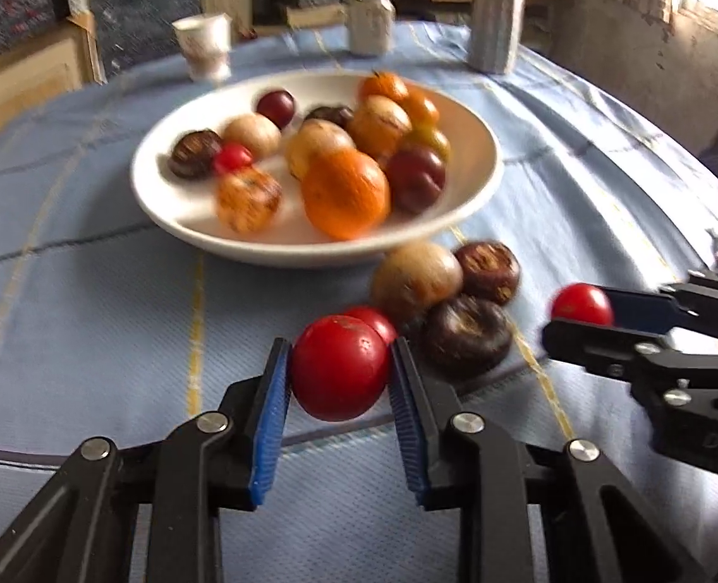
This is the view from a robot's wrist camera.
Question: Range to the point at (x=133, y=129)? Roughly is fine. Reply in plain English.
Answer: Around 339 mm.

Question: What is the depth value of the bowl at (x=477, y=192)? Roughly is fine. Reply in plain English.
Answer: Its depth is about 209 mm.

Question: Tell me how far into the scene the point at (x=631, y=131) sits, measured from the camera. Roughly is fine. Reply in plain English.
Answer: Depth: 344 mm.

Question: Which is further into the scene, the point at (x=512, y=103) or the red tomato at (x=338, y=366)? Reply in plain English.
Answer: The farther one is the point at (x=512, y=103).

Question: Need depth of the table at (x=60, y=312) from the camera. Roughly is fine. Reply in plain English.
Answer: Roughly 187 mm.

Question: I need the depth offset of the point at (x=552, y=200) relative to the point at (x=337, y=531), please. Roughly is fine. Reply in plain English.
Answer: The point at (x=552, y=200) sits 134 mm further back.

